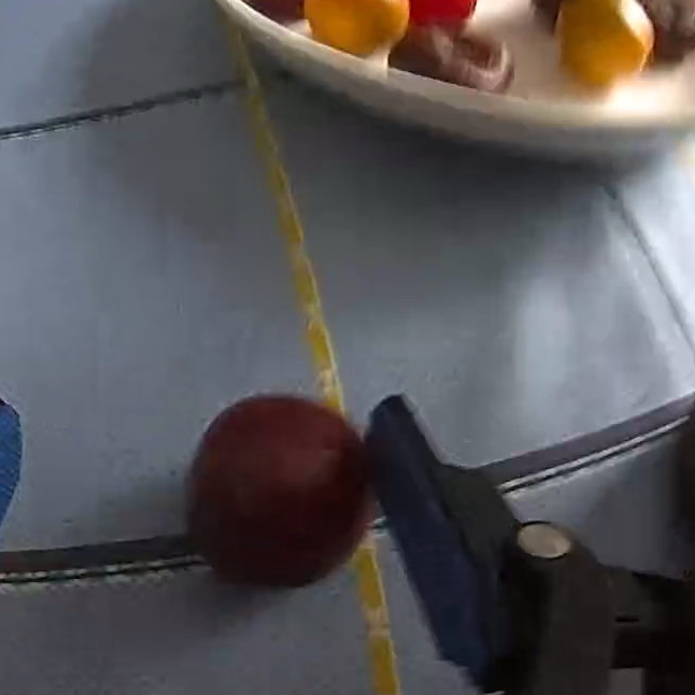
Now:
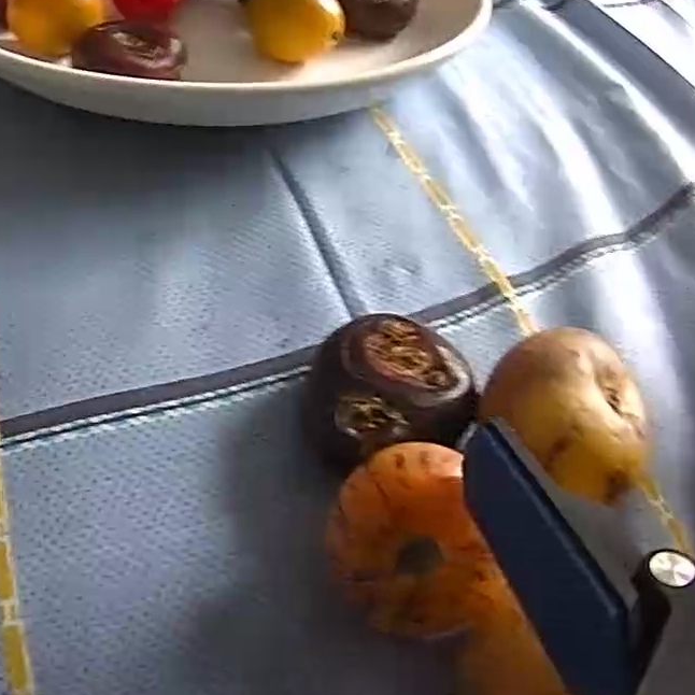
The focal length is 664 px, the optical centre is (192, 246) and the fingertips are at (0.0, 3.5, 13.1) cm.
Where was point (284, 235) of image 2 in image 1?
[627, 280]
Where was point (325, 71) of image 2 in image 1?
[633, 94]
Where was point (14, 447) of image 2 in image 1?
[388, 526]
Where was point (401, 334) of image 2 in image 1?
out of view
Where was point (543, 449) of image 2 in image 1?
out of view
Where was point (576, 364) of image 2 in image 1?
out of view
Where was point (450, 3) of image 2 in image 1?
out of view
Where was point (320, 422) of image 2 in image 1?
out of view
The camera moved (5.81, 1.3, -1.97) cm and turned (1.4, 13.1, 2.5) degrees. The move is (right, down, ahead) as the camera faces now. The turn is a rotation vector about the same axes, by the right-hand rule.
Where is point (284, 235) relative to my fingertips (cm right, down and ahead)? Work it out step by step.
Same point in image 1: (627, 280)
Lens distortion: too large to triangulate
Depth ≈ 20.6 cm
Right of the camera = (x − centre x) × depth ÷ focal length = (284 − 192) × 20.6 ÷ 664 = 2.9 cm
Down from the camera = (y − centre y) × depth ÷ focal length = (235 − 246) × 20.6 ÷ 664 = -0.3 cm
From the fingertips = (right, down, depth) − fingertips = (2.9, -0.3, 20.6) − (0.0, 3.5, 13.1) = (2.9, -3.8, 7.5) cm
If I closed now, would that point be between the fingertips? no
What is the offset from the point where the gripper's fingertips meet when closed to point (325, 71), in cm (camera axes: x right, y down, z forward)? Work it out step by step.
Same point in image 1: (633, 94)
Lens distortion: too large to triangulate
Depth ≈ 25.6 cm
Right of the camera ≈ 5.3 cm
Down from the camera ≈ -7.0 cm
From the fingertips = (right, down, depth) − fingertips = (5.3, -7.0, 25.6) − (0.0, 3.5, 13.1) = (5.3, -10.5, 12.5) cm
If I closed now, would that point be between the fingertips? no
